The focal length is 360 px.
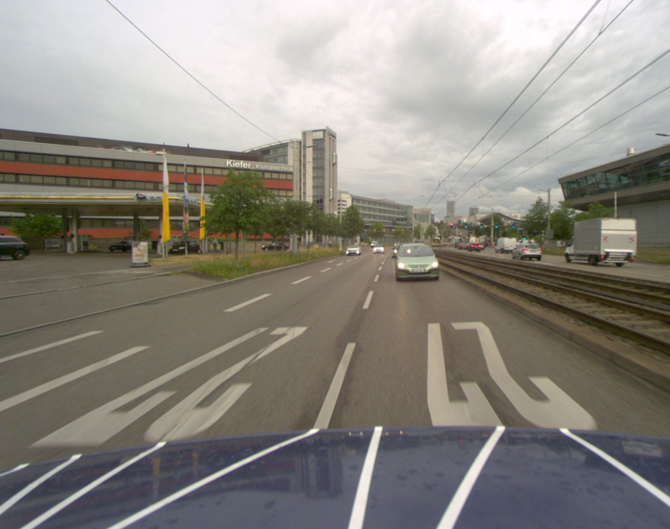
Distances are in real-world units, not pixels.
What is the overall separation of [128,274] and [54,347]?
12.7 meters

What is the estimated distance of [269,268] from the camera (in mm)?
22871

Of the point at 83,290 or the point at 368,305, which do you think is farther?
the point at 83,290

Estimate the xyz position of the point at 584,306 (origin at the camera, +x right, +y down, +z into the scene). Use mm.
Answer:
(6373, 1061, 8502)

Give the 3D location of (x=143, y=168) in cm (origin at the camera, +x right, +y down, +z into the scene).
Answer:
(-3867, -1997, 7941)

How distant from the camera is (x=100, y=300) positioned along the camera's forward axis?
12034 mm

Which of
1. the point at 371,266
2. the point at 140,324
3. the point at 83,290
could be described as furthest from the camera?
the point at 371,266

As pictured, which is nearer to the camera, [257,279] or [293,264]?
[257,279]

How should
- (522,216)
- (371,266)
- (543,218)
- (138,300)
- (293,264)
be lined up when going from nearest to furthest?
(138,300) → (371,266) → (293,264) → (543,218) → (522,216)

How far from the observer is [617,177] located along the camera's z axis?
2255 inches

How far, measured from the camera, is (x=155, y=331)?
319 inches

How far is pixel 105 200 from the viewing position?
117ft

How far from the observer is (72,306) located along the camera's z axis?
11158 mm

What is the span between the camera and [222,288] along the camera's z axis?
50.6 feet

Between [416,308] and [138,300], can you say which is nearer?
[416,308]

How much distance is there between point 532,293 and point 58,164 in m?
88.8

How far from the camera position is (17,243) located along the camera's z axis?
27.2m

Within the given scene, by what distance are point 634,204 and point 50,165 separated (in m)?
109

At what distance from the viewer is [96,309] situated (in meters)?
10.7

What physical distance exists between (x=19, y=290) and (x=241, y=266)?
919cm

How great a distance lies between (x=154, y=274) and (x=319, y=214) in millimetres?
21740

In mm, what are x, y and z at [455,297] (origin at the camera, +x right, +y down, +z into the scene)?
(3596, 957, 10258)

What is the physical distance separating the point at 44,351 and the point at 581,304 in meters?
11.5
